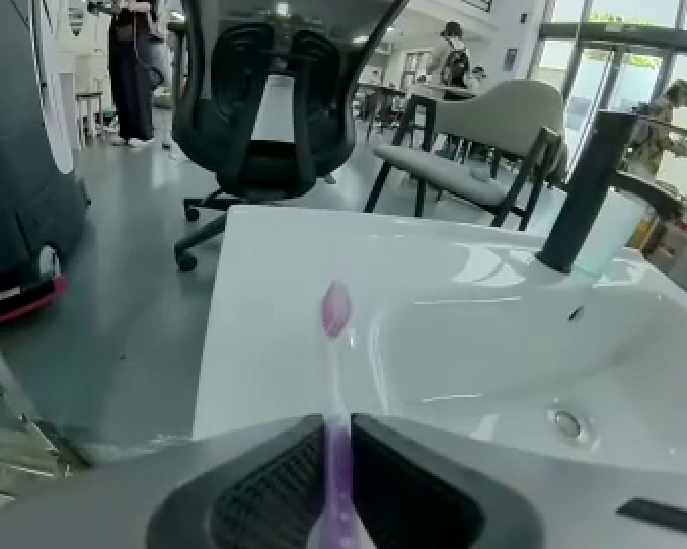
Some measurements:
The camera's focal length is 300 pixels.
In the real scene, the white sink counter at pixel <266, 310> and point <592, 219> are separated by 13.5 inches, point to point.
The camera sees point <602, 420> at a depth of 11.4 inches.
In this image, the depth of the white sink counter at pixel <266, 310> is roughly 6.8 inches.
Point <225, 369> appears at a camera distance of 5.4 inches.
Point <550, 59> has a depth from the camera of 148.3 inches.
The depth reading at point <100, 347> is 23.3 inches.
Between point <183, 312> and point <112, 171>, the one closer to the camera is point <183, 312>.
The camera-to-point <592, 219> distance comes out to 10.9 inches.
